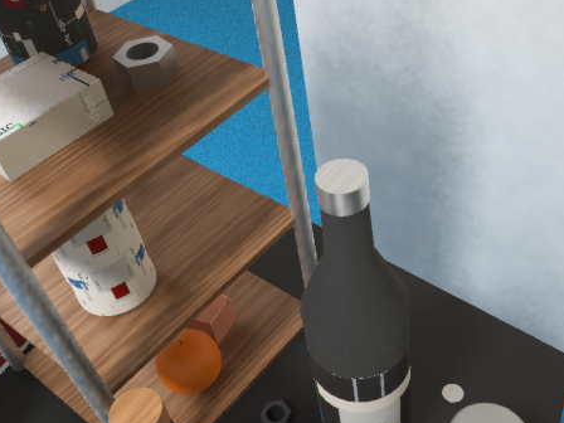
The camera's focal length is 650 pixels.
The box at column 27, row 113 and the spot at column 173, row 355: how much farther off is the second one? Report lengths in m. Around 0.160 m.
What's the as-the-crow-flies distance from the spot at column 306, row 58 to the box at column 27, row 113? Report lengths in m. Around 0.660 m.
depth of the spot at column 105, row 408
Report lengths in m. Around 0.459 m.
